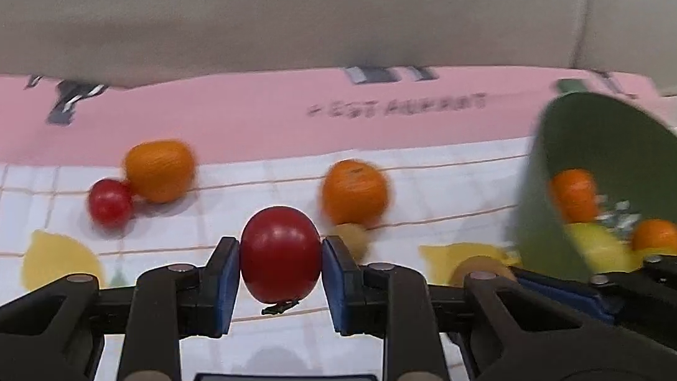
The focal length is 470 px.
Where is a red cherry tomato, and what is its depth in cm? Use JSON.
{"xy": [281, 243], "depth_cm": 13.7}
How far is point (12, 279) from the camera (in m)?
0.223
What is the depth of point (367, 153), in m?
0.333
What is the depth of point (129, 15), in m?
0.378
